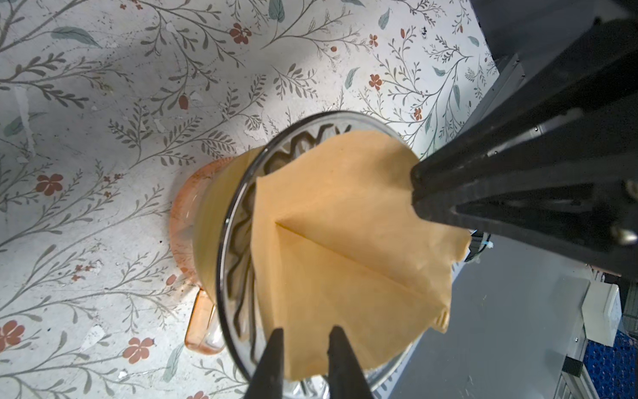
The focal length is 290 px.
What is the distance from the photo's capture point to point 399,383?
0.356m

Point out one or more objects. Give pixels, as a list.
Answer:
- clear glass dripper [242,234]

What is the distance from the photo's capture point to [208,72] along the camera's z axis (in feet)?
0.767

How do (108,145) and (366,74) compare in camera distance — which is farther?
(366,74)

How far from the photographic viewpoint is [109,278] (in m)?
0.200

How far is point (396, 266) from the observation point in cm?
13.9

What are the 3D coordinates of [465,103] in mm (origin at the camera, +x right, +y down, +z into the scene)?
(218, -135, 434)

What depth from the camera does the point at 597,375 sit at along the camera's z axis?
878 mm

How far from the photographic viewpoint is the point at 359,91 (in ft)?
1.063

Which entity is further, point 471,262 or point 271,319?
point 471,262

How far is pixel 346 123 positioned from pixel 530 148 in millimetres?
62

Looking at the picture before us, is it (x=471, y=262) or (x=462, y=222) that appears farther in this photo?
(x=471, y=262)

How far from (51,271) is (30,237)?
0.024 m

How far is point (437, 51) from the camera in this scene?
0.400 meters

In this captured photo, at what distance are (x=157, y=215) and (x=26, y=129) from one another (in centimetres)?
9.3

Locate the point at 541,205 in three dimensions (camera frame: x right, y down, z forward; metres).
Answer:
(0.088, 0.002, 0.120)

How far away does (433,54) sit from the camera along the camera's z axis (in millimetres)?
394

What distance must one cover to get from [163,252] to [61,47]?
0.149m
